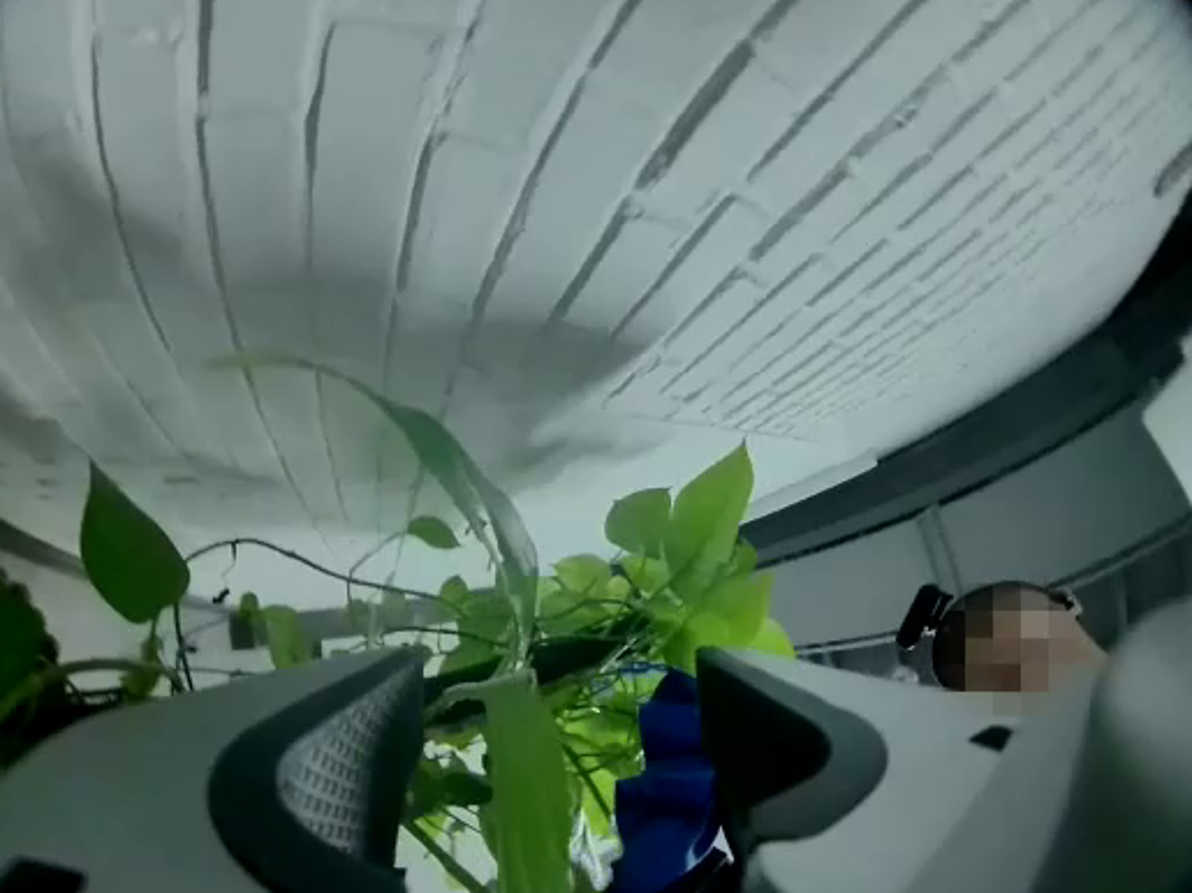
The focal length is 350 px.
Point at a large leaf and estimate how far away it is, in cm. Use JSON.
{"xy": [707, 510], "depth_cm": 44.2}
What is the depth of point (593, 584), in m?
0.735
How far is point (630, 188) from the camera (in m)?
0.197
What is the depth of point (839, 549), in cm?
172.7
